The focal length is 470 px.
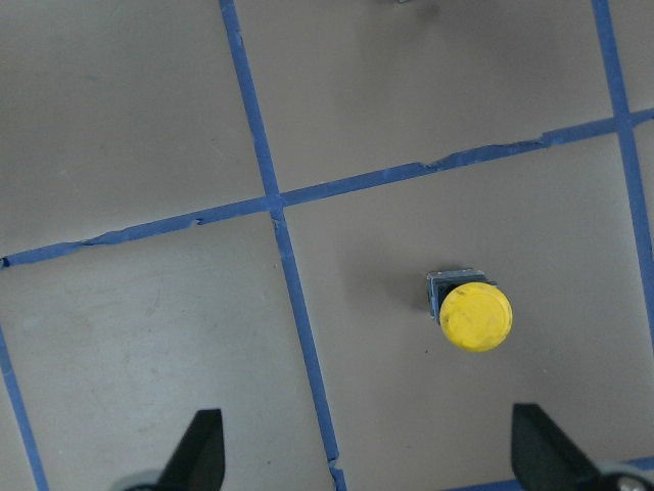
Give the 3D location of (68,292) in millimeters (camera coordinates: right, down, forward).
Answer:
(-197, 34, 360)

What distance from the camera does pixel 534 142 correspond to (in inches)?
12.49

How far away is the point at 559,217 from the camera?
12.71 inches

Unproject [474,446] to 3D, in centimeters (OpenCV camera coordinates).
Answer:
(10.8, 14.8, 35.1)

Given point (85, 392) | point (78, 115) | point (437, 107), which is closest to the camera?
point (437, 107)

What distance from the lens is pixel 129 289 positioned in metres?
0.356

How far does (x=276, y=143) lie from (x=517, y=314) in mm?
208

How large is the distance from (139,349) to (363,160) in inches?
8.66

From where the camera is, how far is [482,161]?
322 millimetres

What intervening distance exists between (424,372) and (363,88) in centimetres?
20.6

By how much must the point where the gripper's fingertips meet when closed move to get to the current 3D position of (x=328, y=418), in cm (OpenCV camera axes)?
(-1.2, 7.1, 19.6)

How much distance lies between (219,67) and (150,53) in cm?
5.0

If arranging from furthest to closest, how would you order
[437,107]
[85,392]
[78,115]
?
[85,392] > [78,115] > [437,107]

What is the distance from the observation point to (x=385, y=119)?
1.060 ft

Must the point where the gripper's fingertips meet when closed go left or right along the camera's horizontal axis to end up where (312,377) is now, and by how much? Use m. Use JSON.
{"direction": "left", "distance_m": 0.024}

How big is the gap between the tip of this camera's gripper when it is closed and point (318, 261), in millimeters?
188

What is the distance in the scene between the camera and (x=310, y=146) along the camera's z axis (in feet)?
1.083

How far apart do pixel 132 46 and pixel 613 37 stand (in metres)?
0.322

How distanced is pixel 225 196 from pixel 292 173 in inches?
2.03

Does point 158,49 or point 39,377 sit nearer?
point 158,49

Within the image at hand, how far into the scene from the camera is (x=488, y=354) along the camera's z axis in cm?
34.1

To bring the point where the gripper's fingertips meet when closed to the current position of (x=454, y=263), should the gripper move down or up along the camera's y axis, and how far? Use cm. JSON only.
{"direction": "up", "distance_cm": 4.6}

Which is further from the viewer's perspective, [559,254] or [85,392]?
[85,392]

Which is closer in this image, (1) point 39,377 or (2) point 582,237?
(2) point 582,237

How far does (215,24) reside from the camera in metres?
0.324

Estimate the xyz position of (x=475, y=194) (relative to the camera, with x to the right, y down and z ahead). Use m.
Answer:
(0.101, -0.036, 0.325)

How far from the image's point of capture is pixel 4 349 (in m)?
0.371
